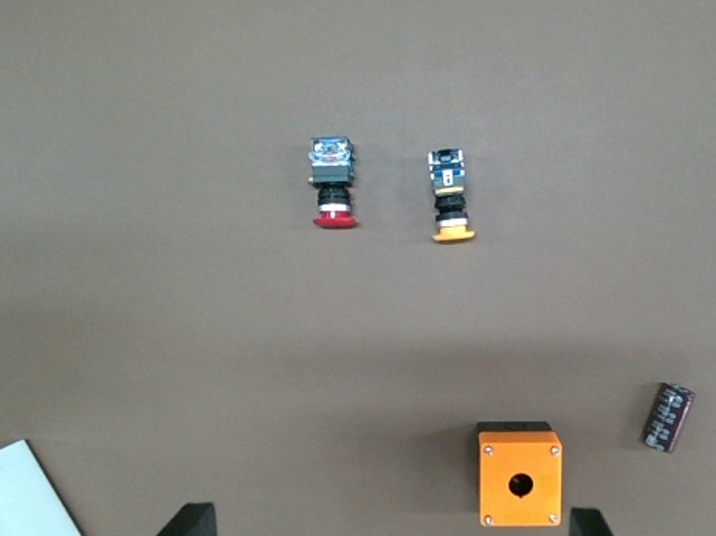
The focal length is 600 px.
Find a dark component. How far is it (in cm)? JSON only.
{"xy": [668, 419], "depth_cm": 56.2}
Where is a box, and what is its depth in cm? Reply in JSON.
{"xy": [521, 477], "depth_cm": 54.9}
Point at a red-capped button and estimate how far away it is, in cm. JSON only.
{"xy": [335, 182], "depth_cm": 53.7}
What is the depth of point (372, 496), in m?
0.601
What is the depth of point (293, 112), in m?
0.557
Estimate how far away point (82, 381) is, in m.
0.589
